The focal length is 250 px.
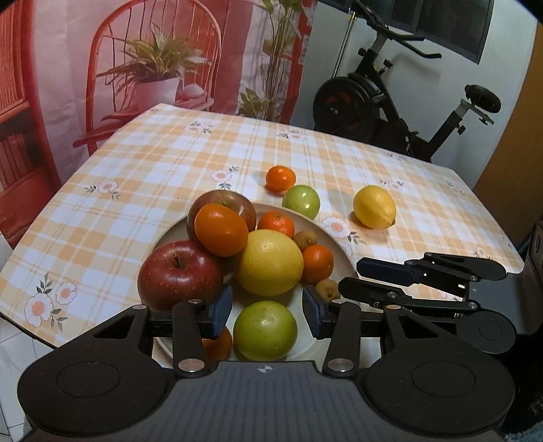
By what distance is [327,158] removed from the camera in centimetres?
45.8

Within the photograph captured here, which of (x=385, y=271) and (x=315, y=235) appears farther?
(x=315, y=235)

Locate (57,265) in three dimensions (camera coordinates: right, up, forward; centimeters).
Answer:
(-22.3, -3.7, 20.3)

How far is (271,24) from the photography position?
26.70 inches

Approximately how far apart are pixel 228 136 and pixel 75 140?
38.0 cm

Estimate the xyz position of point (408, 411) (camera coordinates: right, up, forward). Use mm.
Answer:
(32, -40, 38)

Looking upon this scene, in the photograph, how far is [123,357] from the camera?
56 mm

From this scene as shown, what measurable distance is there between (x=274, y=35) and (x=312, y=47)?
74.1 centimetres

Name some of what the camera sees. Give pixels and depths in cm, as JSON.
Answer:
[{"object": "cream plate", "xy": [341, 263], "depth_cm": 24.7}, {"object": "big yellow citrus", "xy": [269, 262], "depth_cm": 18.9}, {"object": "exercise bike", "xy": [384, 102], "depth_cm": 114.6}, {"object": "green apple", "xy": [265, 330], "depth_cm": 14.7}, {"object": "checked orange cloth", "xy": [163, 163], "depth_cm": 35.9}]

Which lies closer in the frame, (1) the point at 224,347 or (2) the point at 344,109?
(1) the point at 224,347

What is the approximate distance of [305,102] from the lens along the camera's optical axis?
153.1 centimetres

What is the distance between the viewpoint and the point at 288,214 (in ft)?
0.919

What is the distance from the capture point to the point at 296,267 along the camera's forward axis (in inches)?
8.03

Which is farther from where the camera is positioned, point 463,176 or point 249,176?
point 463,176

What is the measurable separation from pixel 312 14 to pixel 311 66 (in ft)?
2.029

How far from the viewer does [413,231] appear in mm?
344

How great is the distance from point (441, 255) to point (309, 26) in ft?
3.535

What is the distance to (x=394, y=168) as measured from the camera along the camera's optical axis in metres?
0.495
